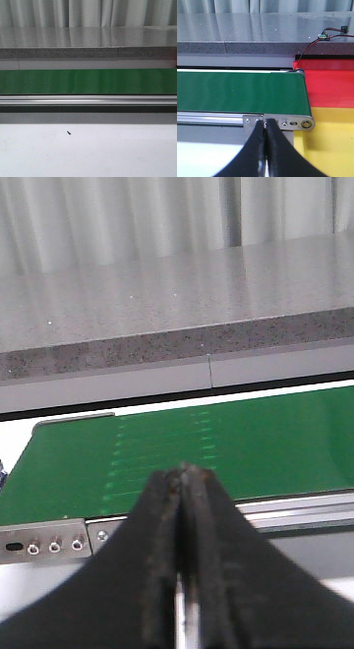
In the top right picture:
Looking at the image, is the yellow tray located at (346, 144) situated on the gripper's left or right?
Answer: right
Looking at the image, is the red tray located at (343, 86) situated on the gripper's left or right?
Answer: right
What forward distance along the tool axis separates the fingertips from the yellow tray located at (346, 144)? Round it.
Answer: ~6 inches
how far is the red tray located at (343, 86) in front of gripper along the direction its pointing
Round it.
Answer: ~14 inches
